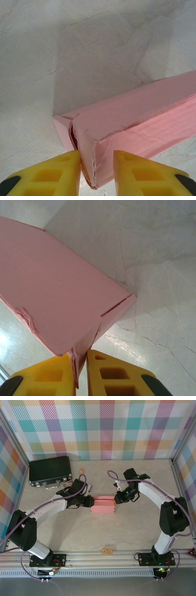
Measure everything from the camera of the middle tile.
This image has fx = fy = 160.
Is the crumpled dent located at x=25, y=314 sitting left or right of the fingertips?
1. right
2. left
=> 2. left
